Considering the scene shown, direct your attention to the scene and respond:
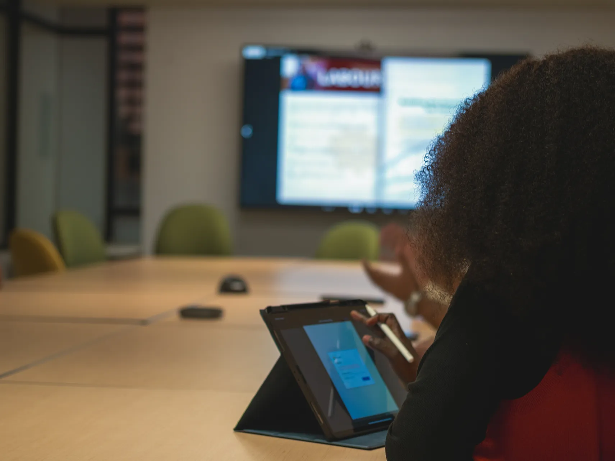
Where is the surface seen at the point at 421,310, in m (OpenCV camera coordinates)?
(0.33, 0.23, 1.99)

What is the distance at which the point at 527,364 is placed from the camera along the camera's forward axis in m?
0.69

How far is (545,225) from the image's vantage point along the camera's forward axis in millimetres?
671

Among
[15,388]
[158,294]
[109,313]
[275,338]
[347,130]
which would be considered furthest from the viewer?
[347,130]

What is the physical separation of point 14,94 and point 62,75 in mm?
903

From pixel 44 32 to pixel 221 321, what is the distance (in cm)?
578

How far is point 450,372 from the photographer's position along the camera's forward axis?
0.69 meters

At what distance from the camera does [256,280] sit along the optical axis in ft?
10.3

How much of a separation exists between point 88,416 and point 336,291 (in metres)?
1.75

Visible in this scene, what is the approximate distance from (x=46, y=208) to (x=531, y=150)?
690cm

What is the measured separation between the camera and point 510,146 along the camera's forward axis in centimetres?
70

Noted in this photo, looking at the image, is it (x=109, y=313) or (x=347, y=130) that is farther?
(x=347, y=130)

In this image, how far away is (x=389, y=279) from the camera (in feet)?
7.78

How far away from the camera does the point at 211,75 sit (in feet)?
19.2

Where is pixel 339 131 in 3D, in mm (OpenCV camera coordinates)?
(251, -783, 5505)

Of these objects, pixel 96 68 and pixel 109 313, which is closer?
pixel 109 313

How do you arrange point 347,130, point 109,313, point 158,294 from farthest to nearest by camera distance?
point 347,130 > point 158,294 > point 109,313

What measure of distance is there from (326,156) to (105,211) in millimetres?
2861

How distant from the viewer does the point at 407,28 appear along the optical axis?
562cm

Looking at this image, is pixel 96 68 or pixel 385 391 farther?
pixel 96 68

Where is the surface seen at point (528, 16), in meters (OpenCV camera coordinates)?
(1.76, -1.70, 5.51)

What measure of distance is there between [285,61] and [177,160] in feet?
4.19

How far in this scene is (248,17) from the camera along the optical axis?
579 cm
